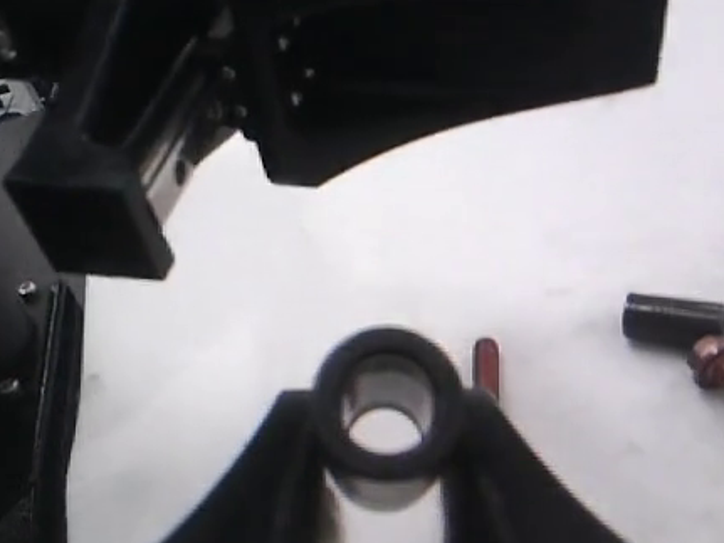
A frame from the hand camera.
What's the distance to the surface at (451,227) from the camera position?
395mm.
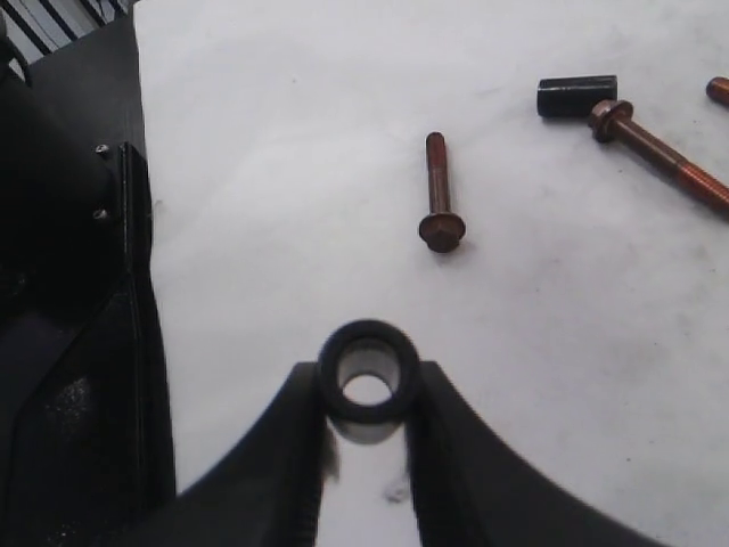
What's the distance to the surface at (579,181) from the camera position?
249mm.
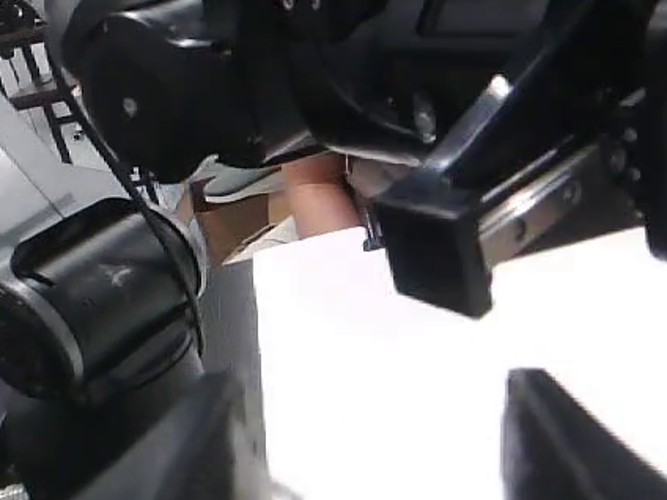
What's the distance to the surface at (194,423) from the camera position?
98mm.
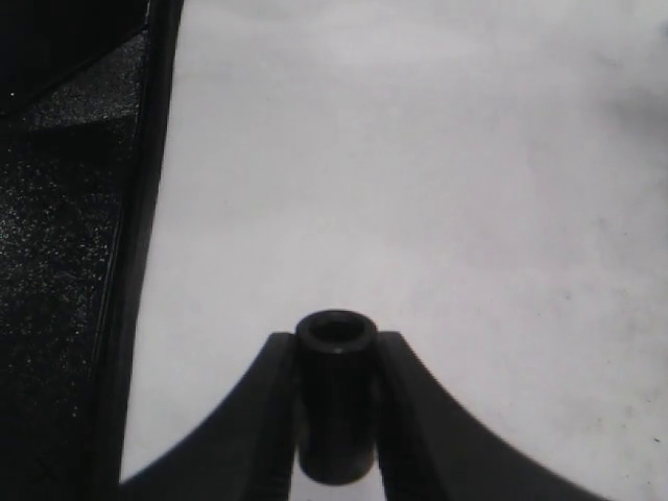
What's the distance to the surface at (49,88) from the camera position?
222mm.
